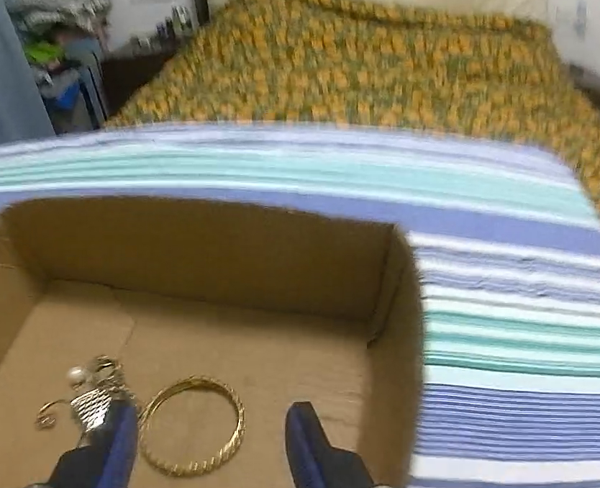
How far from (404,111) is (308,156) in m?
0.915

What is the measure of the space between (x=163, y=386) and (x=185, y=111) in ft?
3.858

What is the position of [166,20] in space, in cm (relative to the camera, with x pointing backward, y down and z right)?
(-207.9, -121.8, -64.7)

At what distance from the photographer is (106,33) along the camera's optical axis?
2.081m

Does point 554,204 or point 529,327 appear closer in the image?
point 529,327

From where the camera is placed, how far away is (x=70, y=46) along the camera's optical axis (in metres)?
1.809

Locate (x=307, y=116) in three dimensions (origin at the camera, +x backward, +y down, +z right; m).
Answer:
(-1.253, -0.370, 0.032)

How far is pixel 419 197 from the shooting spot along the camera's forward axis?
43.4cm

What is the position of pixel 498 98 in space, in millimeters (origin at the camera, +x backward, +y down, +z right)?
(-1421, -525, 729)

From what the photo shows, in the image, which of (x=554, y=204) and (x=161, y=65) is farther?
(x=161, y=65)

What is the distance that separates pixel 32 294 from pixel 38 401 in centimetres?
10.7

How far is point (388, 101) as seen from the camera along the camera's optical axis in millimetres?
1347

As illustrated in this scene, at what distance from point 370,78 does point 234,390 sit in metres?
1.425

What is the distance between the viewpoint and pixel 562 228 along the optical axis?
40.6 cm

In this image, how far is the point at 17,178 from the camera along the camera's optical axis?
499mm

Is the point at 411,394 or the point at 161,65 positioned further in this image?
the point at 161,65

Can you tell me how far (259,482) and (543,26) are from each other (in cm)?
222.1

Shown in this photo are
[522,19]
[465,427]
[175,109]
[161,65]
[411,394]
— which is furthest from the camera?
[161,65]

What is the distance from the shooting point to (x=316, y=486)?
3.25 inches

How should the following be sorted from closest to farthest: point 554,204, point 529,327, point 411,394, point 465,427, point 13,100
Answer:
point 411,394 < point 465,427 < point 529,327 < point 554,204 < point 13,100

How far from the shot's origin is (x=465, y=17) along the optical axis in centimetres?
172.5

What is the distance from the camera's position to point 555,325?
0.312m

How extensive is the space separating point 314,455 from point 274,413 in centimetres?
17.8
